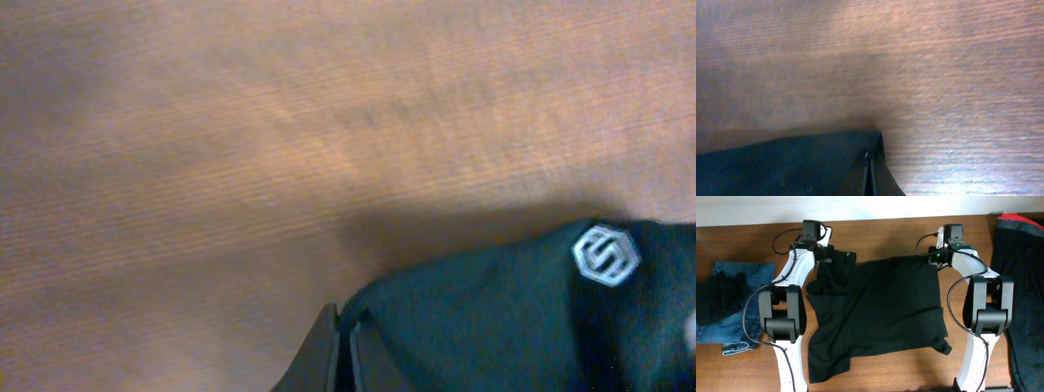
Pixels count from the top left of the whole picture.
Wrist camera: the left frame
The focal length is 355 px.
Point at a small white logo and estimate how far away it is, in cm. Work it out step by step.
Location: (602, 254)
Endpoints: (587, 277), (626, 232)
Size in pixels = √((626 - 587)² + (277 - 232)²) = 60 px
True size ≈ 1.9 cm
Depth = focal length × true size / size in pixels = 355 × 1.9 / 60 = 11.2 cm
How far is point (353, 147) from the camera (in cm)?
14.0
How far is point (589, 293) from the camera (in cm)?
11.8
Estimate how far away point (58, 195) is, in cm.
14.3
